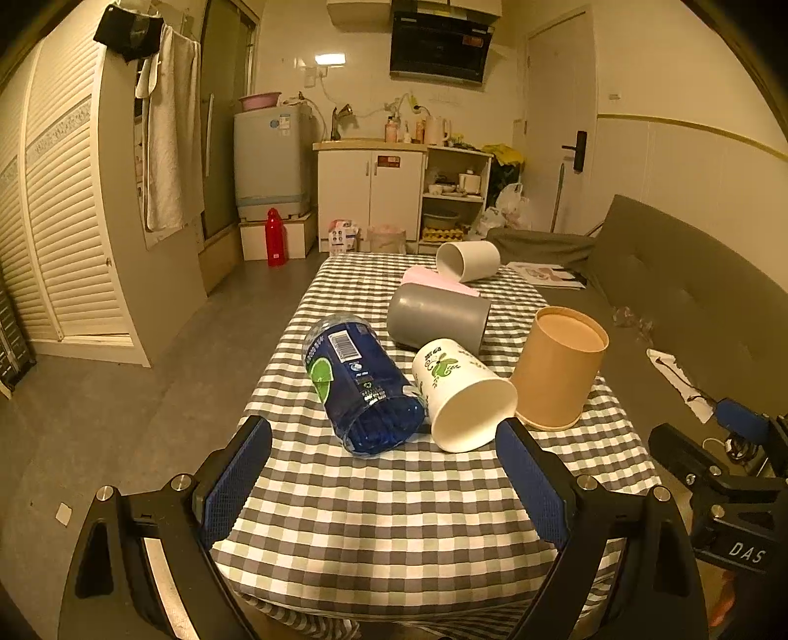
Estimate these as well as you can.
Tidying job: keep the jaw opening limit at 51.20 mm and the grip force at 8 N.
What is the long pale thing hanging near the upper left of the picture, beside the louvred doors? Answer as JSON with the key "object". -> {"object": "towel"}
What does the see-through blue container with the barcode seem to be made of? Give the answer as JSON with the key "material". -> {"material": "plastic"}
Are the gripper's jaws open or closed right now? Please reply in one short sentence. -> The gripper is open, with a wide gap between its jaws.
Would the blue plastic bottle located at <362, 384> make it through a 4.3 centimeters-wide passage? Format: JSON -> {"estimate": false}
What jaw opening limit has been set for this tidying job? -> 51.20 mm
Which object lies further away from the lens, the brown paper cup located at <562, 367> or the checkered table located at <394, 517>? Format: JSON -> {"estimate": "brown paper cup"}
